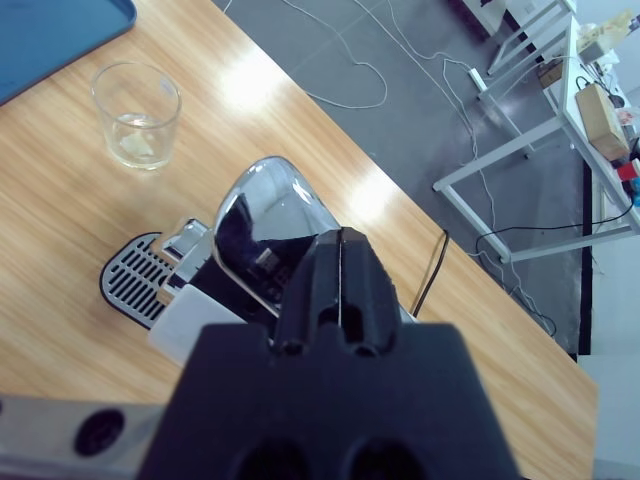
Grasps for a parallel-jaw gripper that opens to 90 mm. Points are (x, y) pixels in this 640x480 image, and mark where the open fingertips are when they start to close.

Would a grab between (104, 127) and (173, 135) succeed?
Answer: No

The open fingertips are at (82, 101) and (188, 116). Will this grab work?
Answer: Yes

